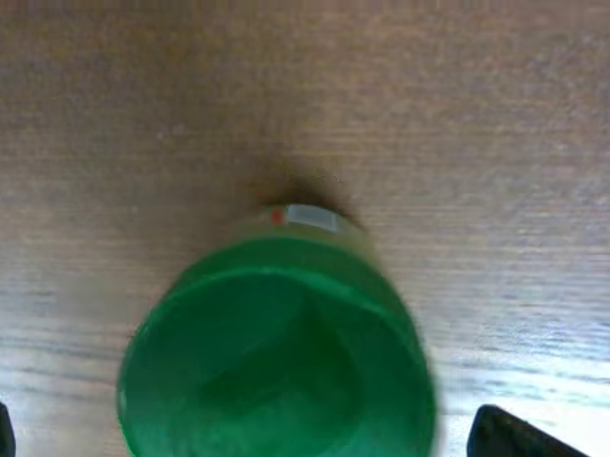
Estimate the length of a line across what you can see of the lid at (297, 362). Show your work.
Actual size ≈ 6.1 cm
Opposite edges: (123, 362), (426, 362)
Size in the image = 426 − 123 = 303 px
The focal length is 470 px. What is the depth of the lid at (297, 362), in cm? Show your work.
Depth = focal length × actual size ÷ size in the image = 470 × 6.1 ÷ 303 = 9.5 cm
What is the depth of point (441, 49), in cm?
14.7
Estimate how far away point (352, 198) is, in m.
0.163
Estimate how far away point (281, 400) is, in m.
0.093
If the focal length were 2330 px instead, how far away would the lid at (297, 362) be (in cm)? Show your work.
Depth = focal length × actual size ÷ size in the image = 2330 × 6.1 ÷ 303 = 46.9 cm
